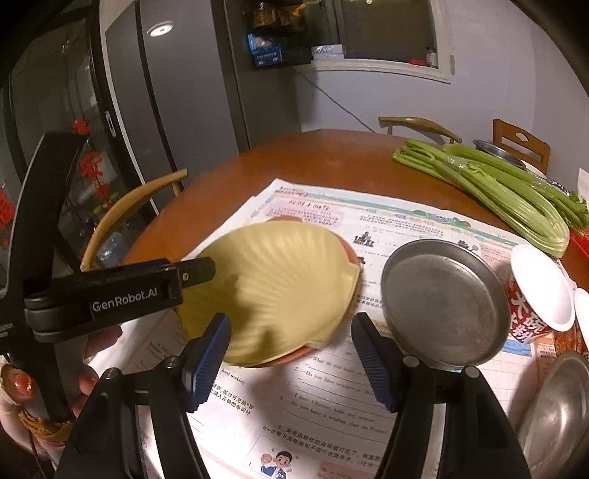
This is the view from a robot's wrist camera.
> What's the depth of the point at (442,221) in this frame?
Relative to the camera, the point at (442,221) sits at a depth of 26 centimeters.
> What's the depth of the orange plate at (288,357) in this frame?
Relative to the camera, the orange plate at (288,357) sits at a depth of 14 centimeters.
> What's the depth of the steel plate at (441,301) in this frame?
Relative to the camera, the steel plate at (441,301) sits at a depth of 17 centimeters.
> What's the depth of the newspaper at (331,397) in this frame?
Relative to the camera, the newspaper at (331,397) sits at a depth of 13 centimeters.
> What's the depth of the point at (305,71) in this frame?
Relative to the camera, the point at (305,71) sits at a depth of 101 centimeters.
